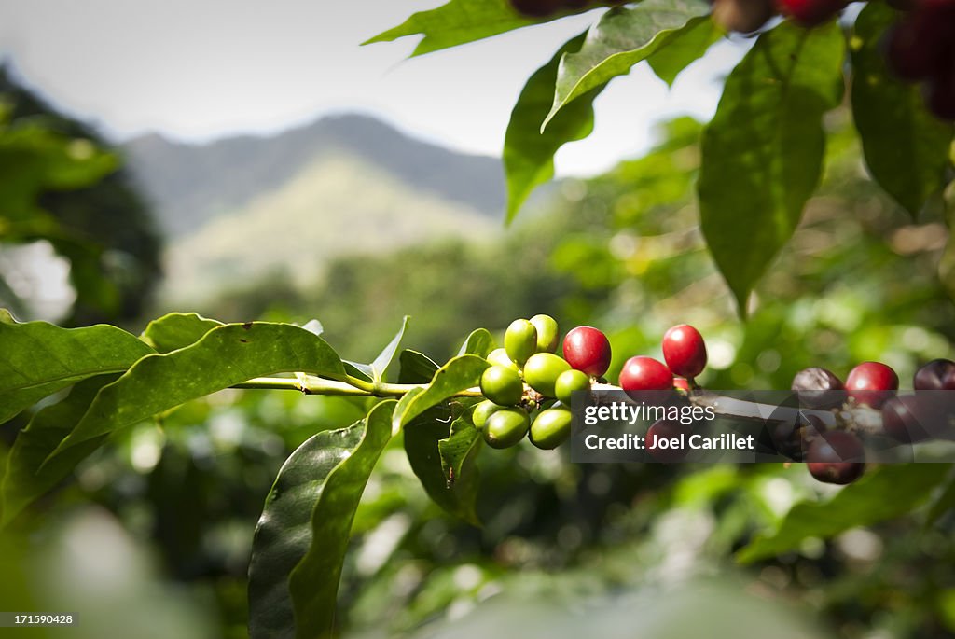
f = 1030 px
### I want to know how far the red coffee cherry at (836, 457) is from the camera. Measure in centimeters.
27.0 cm.

### what depth is the cluster of coffee cherries at (556, 378) at
Measure in centimeters.
26.3 cm.

### What's the z-distance of the surface at (36, 442) from the camera, in centimeters?
28.0 cm.

### Range to the glossy green leaf at (203, 374), in centimeters?
25.8 cm.

### Check which of the surface at (807, 134) and the surface at (133, 346) is farther from the camera.
The surface at (807, 134).

### What's the distance from my viewpoint to the surface at (209, 376), in centimeters?
25.9 cm.

